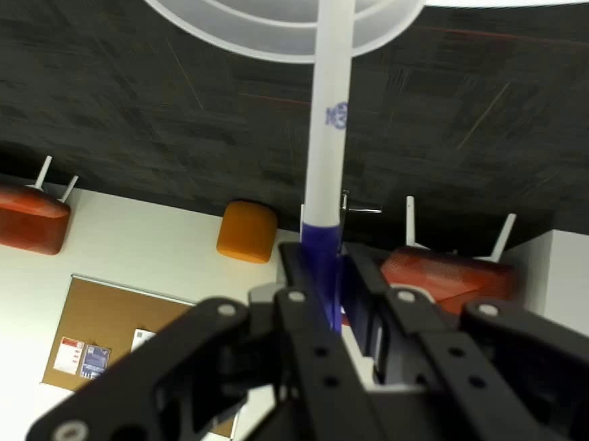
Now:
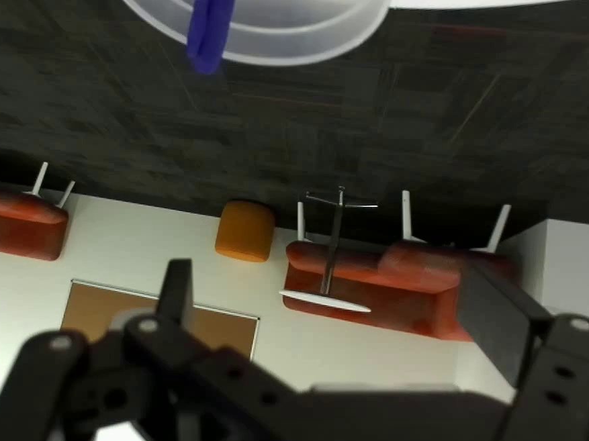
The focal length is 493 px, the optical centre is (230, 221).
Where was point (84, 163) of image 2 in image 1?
[87, 158]
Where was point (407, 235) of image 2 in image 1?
[410, 242]
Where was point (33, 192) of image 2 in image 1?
[36, 186]
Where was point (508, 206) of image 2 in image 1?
[513, 215]
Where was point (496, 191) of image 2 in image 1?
[502, 200]
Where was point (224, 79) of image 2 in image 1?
[231, 78]
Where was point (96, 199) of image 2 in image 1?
[98, 194]
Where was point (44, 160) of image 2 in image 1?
[48, 154]
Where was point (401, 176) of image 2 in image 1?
[407, 181]
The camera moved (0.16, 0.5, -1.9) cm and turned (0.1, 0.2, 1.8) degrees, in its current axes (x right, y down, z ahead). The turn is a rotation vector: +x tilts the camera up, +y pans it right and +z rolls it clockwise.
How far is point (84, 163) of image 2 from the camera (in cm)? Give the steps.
Same point in image 1: (87, 158)
Lens distortion: small
Corrected for the turn = (87, 158) rotated by (-0.1, -0.2, -1.8) degrees = (83, 163)
Parallax in x = 83 − 84 = -1 px, too small to triangulate
Depth ≈ 478.1 cm
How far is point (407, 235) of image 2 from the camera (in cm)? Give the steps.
Same point in image 1: (410, 242)
Lens distortion: small
Corrected for the turn = (410, 242) rotated by (-0.1, -0.2, -1.8) degrees = (409, 237)
Parallax in x = 409 − 407 = 2 px, too small to triangulate
Depth ≈ 422.8 cm
